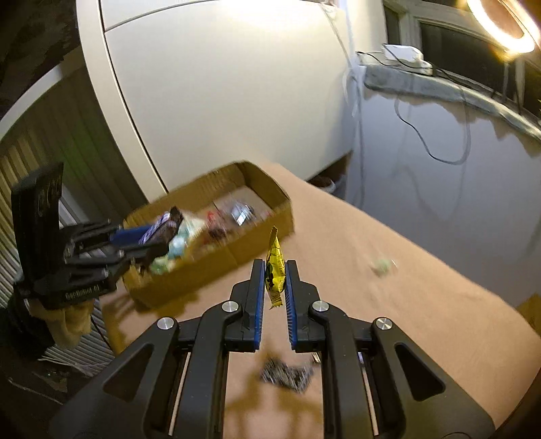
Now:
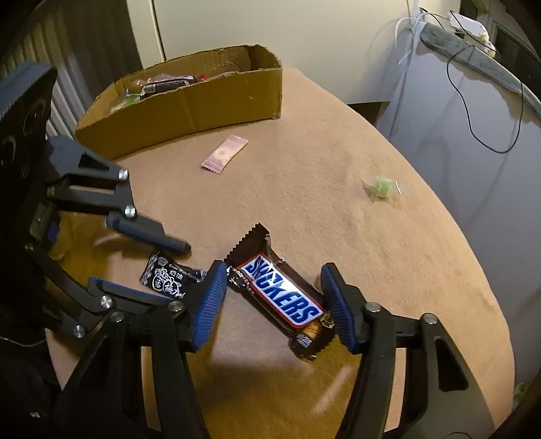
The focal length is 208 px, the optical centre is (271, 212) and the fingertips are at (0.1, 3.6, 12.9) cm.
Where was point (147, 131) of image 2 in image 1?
[201, 278]
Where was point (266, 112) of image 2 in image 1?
[285, 233]
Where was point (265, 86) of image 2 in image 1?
[283, 218]
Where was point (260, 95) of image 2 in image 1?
[280, 226]
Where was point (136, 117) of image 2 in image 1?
[191, 271]
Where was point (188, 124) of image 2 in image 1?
[232, 264]
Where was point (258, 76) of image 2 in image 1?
[277, 215]
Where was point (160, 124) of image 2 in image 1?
[212, 270]
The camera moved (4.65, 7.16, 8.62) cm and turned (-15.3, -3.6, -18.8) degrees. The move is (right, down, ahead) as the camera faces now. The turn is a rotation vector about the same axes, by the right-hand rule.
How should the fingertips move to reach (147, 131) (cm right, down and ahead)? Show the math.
Same point in image 1: (201, 278)
Lens distortion: too large to triangulate
Depth ~ 18.6 cm
Right of the camera ~ -13.7 cm
Down from the camera ~ -8.9 cm
From the fingertips = (right, down, depth) - fingertips = (-13.7, -8.9, 18.6) - (0.1, 3.6, 12.9) = (-13.8, -12.5, 5.7) cm
Between the fingers? no
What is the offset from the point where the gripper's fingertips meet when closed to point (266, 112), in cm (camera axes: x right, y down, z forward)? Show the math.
Same point in image 1: (285, 233)
Lens distortion: too large to triangulate
Depth ~ 21.4 cm
Right of the camera ~ -0.6 cm
Down from the camera ~ -11.2 cm
From the fingertips = (right, down, depth) - fingertips = (-0.6, -11.2, 21.4) - (0.1, 3.6, 12.9) = (-0.7, -14.8, 8.5) cm
Between the fingers? no
